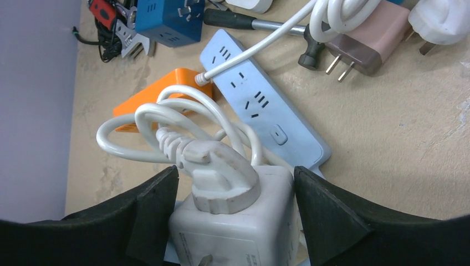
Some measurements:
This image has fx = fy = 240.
Once the picture is rotated 180 degrees, which would have the larger top-origin y pixel value, the white socket block at (249, 238) or the white plug at (439, 16)?
the white plug

Suppose I rotate this shot 90° clockwise to make it portrait. Will the white plug at (439, 16) sit lower or higher in the frame than the white socket block at (249, 238)?
lower

Suppose a robot labels objects in order along a horizontal pass, and the white plug at (439, 16) gets a later label than the blue plug at (168, 19). Did it start at the right or left?
left

